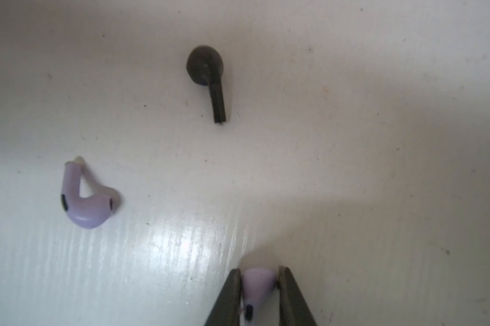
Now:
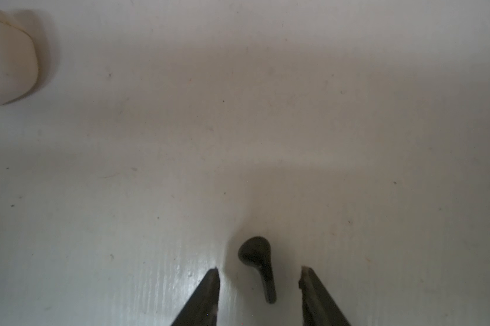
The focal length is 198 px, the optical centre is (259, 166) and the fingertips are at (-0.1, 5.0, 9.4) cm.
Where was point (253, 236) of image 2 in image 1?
[202, 44]
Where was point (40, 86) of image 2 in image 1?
out of view
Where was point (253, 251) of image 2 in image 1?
[203, 61]
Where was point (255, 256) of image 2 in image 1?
[206, 68]
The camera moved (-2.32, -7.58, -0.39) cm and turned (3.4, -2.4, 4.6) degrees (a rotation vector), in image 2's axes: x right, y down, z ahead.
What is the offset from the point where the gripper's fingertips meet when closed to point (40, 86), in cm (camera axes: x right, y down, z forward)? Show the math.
Match in image 1: out of view, so can't triangulate
Estimated depth ≈ 11.6 cm
Right of the camera ≈ -12.8 cm
Down from the camera ≈ -4.4 cm
Offset = (right, down, depth) - fingertips = (-12.8, -4.4, 11.6) - (-0.1, 5.0, 9.4) = (-12.7, -9.4, 2.2) cm
Is that point where the fingertips would close? no
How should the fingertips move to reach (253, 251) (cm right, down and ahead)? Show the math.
Match in image 1: (203, 61)
Lens distortion: small
Without the rotation = (203, 61) rotated by (-3.4, 2.4, -4.6) degrees = (206, 81)
Disparity in y = 81 - 251 = -170 px
Pixels from centre = 81 - 166 = -85 px
Depth = (focal length · move down - pixels from centre · move ahead) / disparity = (198 · (-7.58) - (-85) · (-0.39)) / (-170) = (-1500.84 - 33.15) / (-170) = -1533.99 / (-170) = 9.0 cm
Right of the camera ≈ -0.3 cm
Down from the camera ≈ 3.6 cm
Offset = (right, down, depth) - fingertips = (-0.3, 3.6, 9.0) - (-0.1, 5.0, 9.4) = (-0.2, -1.4, -0.4) cm
Is that point where the fingertips would close? maybe
